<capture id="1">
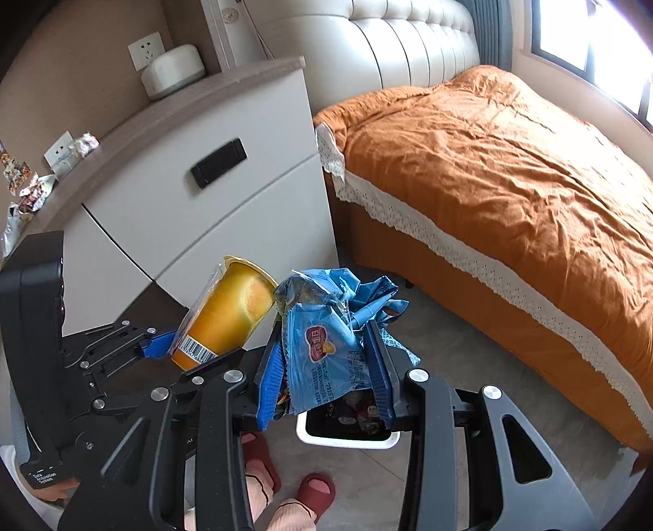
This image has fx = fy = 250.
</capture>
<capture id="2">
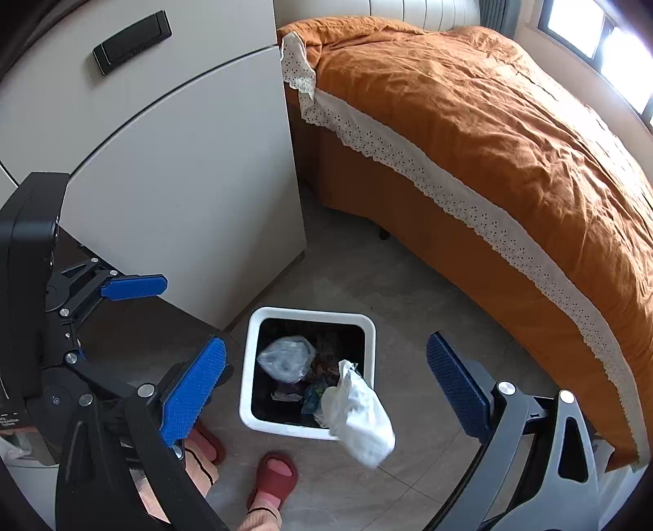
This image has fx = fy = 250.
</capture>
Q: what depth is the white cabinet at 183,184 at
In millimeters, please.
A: approx. 269mm
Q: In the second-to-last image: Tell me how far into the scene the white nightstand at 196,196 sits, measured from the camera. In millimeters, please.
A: approx. 280mm
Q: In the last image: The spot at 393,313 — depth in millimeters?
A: approx. 710mm
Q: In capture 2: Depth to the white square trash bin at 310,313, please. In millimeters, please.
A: approx. 412mm
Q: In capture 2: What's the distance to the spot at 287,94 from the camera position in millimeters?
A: approx. 430mm
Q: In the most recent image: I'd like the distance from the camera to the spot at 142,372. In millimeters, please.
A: approx. 615mm
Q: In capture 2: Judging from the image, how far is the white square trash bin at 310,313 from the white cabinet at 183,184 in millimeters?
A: approx. 278mm
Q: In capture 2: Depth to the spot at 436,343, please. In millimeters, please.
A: approx. 99mm
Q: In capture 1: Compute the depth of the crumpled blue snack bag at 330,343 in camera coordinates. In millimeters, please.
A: approx. 99mm
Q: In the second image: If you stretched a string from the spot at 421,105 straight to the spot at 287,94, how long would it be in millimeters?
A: approx. 275mm
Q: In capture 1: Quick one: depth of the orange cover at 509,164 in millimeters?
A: approx. 484mm
